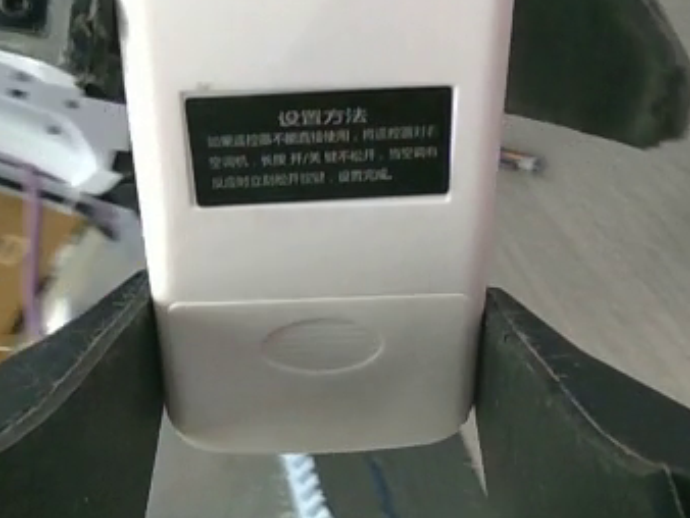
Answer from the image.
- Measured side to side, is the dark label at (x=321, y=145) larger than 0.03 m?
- No
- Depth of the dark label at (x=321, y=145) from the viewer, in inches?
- About 4.3 in
